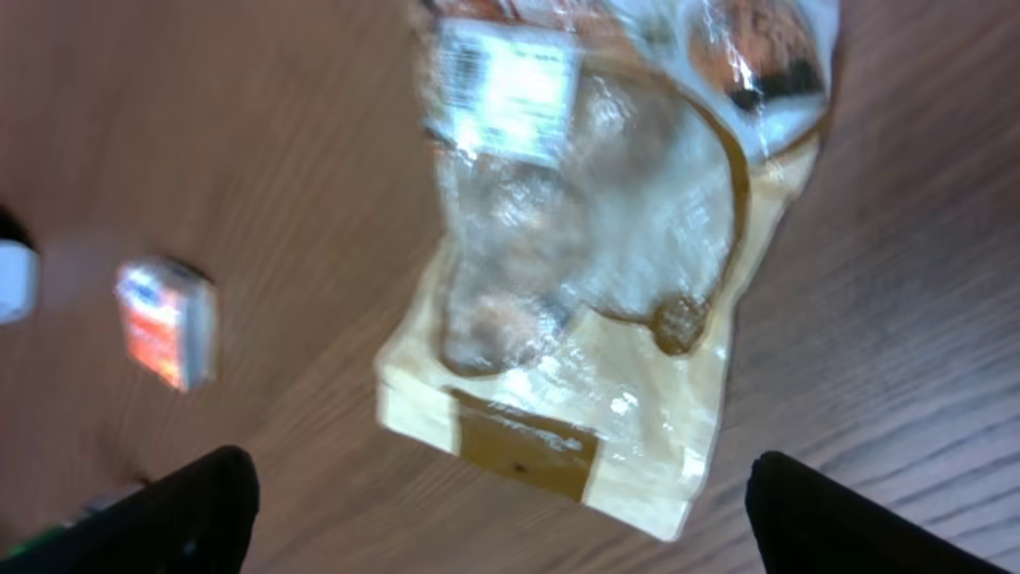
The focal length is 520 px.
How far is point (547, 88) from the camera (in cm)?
17.5
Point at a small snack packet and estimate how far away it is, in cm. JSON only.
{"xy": [164, 294], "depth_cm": 31.1}
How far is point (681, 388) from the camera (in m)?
0.197
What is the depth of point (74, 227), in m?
0.381
